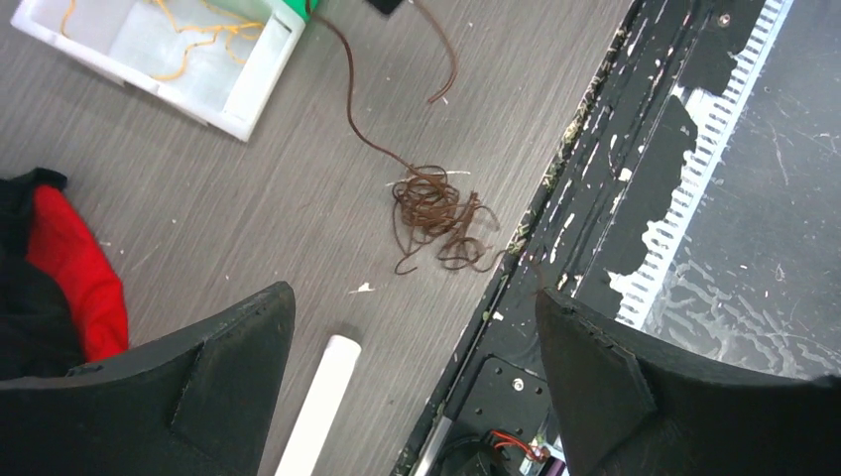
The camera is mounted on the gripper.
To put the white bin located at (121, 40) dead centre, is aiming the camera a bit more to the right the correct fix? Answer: no
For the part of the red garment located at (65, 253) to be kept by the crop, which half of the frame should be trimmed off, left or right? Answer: right
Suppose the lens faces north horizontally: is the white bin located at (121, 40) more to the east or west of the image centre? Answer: west
